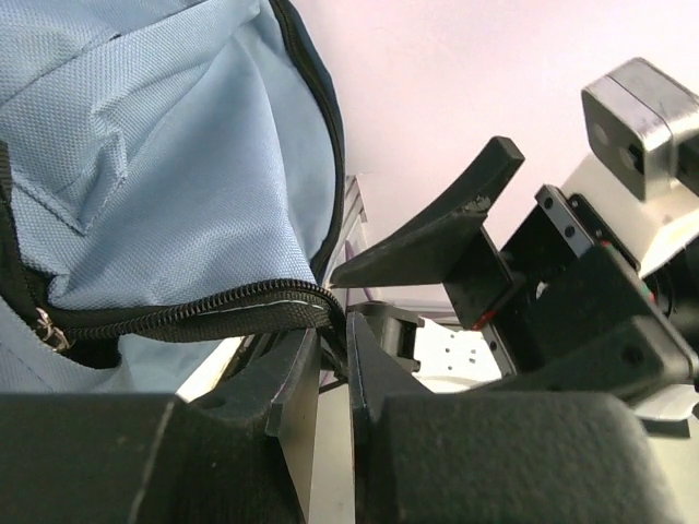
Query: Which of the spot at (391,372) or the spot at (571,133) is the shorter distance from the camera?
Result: The spot at (391,372).
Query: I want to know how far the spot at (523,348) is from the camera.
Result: Roughly 0.232 m.
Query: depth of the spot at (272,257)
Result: Roughly 0.157 m.
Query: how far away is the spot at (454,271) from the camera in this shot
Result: Roughly 0.271 m.
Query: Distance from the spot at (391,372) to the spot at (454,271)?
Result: Roughly 0.189 m.
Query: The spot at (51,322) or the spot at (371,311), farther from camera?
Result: The spot at (371,311).
